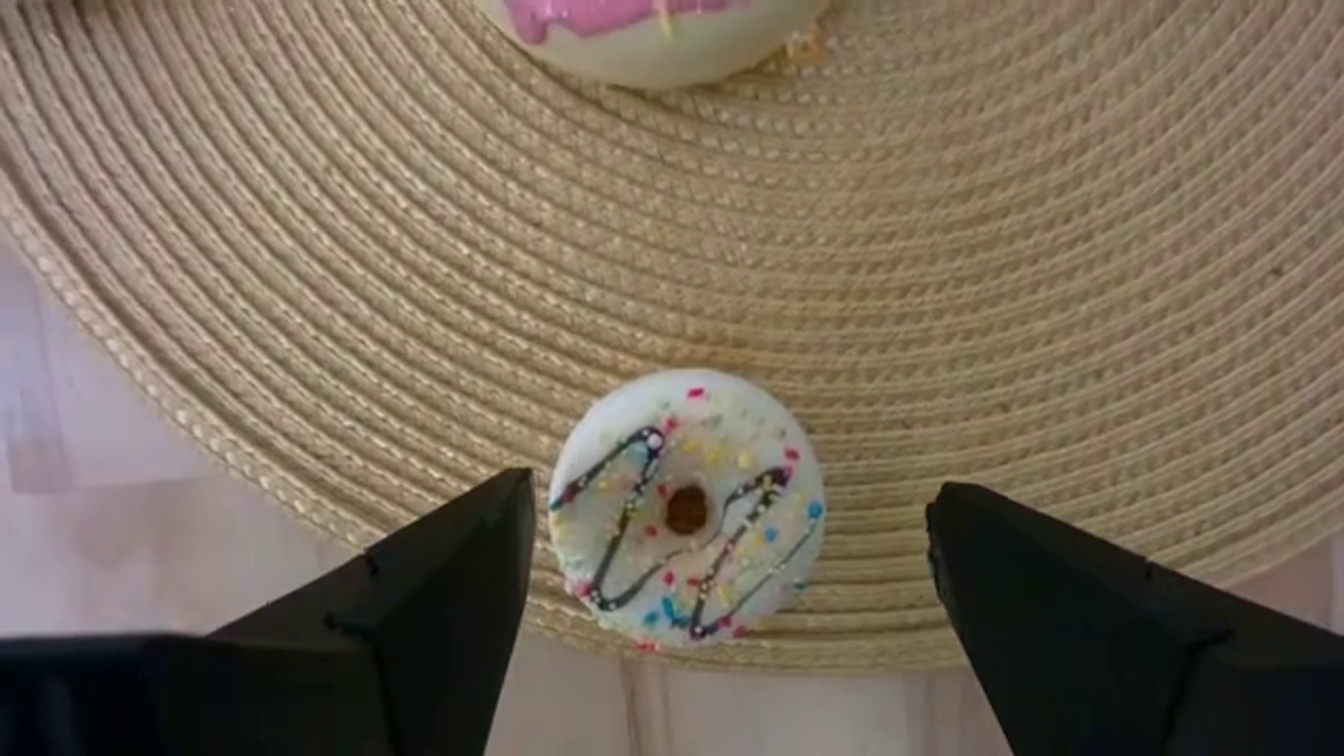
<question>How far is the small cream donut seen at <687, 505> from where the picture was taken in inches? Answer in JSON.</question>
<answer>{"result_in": 4.6}</answer>
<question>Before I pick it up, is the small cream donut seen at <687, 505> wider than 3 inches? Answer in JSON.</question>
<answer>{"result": false}</answer>
